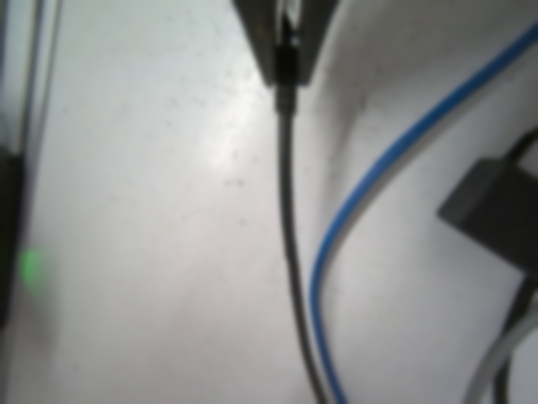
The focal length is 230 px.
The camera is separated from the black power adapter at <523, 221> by 90 mm.
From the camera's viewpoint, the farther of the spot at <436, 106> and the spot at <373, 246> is the spot at <373, 246>.
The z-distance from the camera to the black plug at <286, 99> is 90 mm.
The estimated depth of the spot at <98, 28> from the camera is 163 mm.
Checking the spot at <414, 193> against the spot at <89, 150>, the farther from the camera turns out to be the spot at <89, 150>.
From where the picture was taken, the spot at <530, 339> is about 119 mm away.
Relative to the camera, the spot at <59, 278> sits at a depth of 231 mm.
